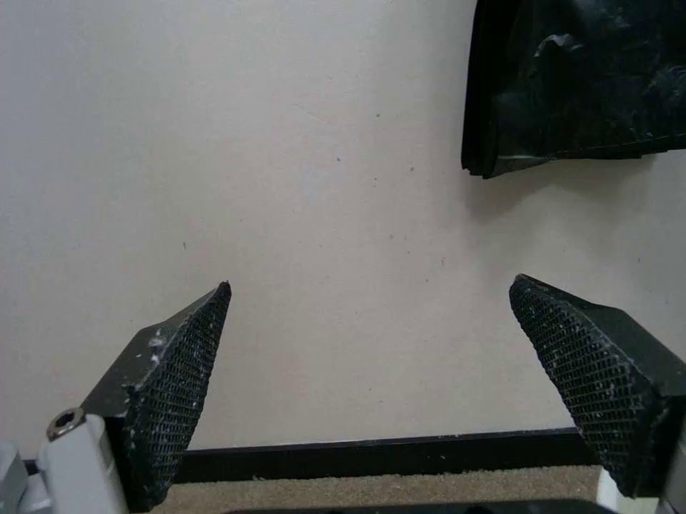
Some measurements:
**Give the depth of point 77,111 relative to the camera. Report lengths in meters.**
0.511

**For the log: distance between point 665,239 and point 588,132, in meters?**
0.196

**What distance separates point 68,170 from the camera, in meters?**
0.531

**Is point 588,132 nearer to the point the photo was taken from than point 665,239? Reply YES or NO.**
YES

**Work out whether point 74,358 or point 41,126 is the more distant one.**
point 74,358

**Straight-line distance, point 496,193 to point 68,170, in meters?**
0.645

